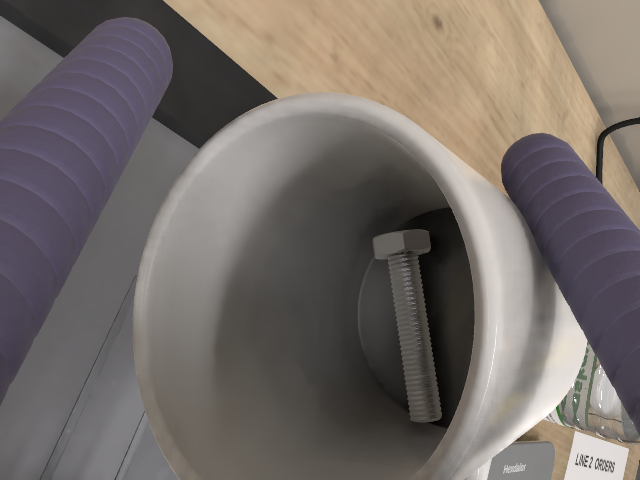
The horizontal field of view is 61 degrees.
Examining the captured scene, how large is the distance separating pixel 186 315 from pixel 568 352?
3.47 inches

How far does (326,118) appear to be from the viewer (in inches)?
3.97

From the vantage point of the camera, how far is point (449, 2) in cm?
36.1

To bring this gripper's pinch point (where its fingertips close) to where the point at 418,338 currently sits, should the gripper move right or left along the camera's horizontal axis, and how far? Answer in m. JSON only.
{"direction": "right", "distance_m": 0.031}

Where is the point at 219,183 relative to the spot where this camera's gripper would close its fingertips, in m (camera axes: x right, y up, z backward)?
(-0.021, 0.002, 0.020)

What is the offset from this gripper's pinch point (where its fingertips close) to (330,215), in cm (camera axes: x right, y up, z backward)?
(0.4, -0.4, -1.4)

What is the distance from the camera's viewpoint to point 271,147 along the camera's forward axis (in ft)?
0.381

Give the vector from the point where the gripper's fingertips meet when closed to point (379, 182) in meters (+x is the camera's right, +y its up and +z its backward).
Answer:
(0.017, 0.005, -0.005)

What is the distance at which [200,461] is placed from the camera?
107 millimetres

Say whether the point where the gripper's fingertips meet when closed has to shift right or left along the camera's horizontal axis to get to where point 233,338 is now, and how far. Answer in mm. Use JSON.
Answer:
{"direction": "left", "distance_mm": 20}

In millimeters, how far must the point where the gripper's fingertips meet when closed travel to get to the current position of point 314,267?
31

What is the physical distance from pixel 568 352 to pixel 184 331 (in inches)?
3.46

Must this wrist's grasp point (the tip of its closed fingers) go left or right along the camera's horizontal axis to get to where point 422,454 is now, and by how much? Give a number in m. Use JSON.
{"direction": "right", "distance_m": 0.027}

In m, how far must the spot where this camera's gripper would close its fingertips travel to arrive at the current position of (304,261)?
0.026

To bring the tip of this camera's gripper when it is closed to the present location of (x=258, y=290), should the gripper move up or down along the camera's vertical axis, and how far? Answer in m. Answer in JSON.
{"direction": "down", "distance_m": 0.024}

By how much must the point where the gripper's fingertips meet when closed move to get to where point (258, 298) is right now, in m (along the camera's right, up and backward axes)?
(-0.015, -0.026, -0.007)

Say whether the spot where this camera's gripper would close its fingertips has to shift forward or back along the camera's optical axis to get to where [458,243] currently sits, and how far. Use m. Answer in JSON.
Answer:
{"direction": "forward", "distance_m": 0.031}

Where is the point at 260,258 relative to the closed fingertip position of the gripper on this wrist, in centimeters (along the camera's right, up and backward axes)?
(-1.4, -1.6, -0.4)

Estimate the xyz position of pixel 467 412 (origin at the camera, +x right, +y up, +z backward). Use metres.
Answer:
(0.020, -0.024, -0.075)

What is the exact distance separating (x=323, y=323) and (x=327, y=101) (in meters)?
0.091
